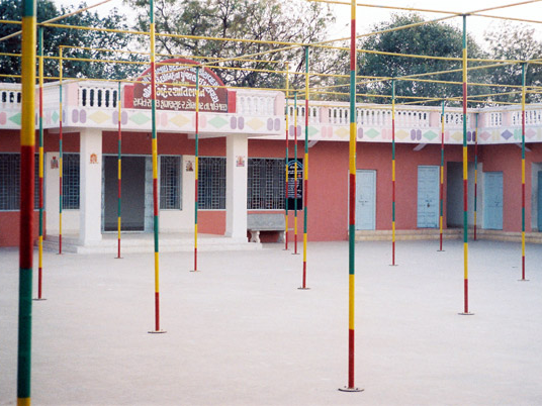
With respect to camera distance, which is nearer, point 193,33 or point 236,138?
point 236,138

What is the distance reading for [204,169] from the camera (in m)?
22.6

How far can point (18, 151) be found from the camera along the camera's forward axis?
20.4m

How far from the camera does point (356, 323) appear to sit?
30.8 ft

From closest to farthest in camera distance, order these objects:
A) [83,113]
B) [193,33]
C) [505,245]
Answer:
[83,113] → [505,245] → [193,33]

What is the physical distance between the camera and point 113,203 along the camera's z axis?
1027 inches

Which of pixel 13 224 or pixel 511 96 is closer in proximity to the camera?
pixel 13 224

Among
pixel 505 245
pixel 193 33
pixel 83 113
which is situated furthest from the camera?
pixel 193 33

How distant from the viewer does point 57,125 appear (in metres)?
18.2

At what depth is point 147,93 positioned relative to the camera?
19217 mm

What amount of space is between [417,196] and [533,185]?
327 centimetres

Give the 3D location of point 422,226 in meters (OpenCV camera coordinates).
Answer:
(4.42, 0.69, 25.50)

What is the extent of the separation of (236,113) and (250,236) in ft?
12.4

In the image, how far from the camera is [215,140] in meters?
22.5

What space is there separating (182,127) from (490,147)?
10186 mm

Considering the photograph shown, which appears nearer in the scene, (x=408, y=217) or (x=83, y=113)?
(x=83, y=113)

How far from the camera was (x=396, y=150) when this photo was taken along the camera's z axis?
25026mm

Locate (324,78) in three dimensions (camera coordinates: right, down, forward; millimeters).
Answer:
(2083, -4900, 34261)

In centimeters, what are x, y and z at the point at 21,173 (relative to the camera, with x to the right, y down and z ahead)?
(-113, -13, 396)

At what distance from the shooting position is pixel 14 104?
1972 centimetres

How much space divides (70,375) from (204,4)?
83.4 ft

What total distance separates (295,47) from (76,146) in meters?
13.6

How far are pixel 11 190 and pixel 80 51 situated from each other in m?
9.82
